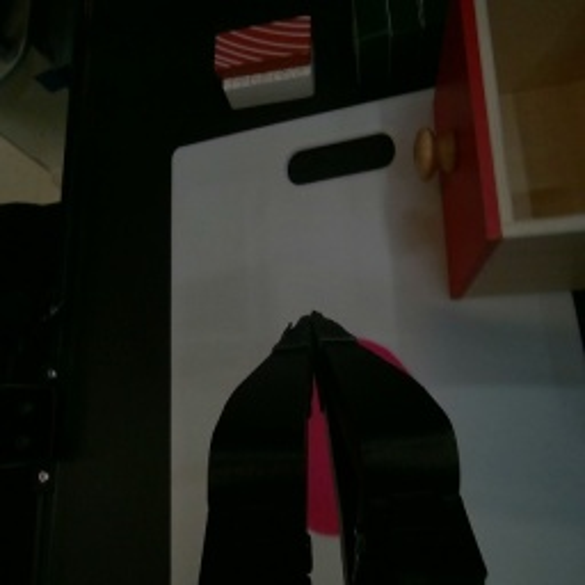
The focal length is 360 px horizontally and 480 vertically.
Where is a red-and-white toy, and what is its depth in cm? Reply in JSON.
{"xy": [263, 42], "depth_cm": 25.5}
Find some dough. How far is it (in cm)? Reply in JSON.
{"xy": [323, 485], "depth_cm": 21.8}
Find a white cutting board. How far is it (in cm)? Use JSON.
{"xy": [252, 252], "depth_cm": 25.9}
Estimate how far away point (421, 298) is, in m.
0.23
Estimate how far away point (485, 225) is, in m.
0.15
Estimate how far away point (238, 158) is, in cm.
27.7
